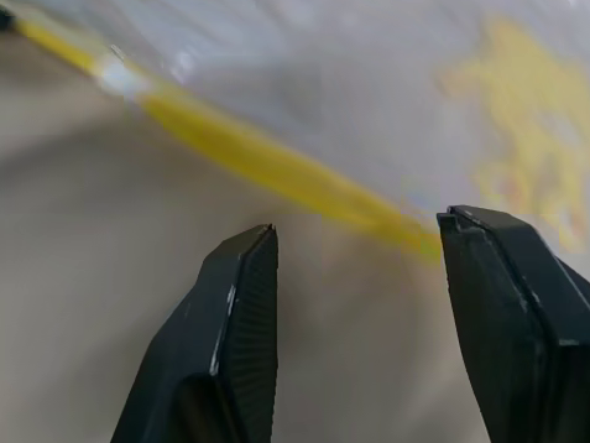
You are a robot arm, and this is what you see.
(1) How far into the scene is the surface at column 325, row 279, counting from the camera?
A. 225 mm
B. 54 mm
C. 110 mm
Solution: C
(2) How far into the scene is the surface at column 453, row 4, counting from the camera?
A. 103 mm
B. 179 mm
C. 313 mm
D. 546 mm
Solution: B
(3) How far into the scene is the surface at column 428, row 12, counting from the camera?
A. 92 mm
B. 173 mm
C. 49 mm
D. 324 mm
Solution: B
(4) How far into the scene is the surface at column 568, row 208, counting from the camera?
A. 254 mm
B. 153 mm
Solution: B
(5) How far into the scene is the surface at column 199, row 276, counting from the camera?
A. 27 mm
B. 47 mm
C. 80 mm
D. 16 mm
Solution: C
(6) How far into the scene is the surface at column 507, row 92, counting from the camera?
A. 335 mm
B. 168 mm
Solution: B
